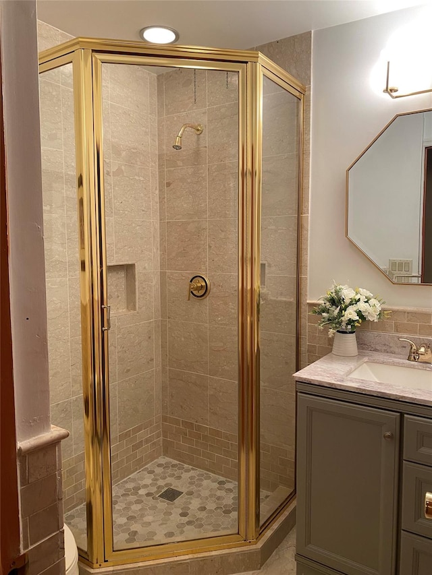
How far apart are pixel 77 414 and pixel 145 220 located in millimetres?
855

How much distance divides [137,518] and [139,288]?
1.01m

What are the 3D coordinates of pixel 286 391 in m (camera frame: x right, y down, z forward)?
(0.35, 0.52, 2.22)

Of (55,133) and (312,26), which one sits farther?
(312,26)

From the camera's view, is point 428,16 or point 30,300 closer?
point 30,300

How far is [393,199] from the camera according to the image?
2035 mm

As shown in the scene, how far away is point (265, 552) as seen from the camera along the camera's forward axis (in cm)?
204

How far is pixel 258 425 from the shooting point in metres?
2.03

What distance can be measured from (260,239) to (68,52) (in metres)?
1.05

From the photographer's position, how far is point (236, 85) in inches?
73.1

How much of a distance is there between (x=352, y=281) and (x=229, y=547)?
4.39 feet

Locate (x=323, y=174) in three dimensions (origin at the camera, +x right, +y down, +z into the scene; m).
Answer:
(0.54, -0.56, 2.24)

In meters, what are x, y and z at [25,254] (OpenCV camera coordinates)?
(-0.32, -0.05, 0.75)

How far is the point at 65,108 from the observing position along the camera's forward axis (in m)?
1.75

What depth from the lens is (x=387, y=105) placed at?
203 cm

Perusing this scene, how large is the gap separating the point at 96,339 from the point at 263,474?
0.99m

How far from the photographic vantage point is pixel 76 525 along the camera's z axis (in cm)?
188

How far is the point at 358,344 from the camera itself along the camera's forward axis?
2184mm

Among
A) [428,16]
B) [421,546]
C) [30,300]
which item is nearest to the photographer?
[30,300]

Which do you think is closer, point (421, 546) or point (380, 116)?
point (421, 546)

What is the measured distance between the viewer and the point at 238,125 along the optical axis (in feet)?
6.18

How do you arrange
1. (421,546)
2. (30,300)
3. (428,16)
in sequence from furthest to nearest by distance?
(428,16) > (421,546) > (30,300)

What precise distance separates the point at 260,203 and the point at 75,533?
1.61m
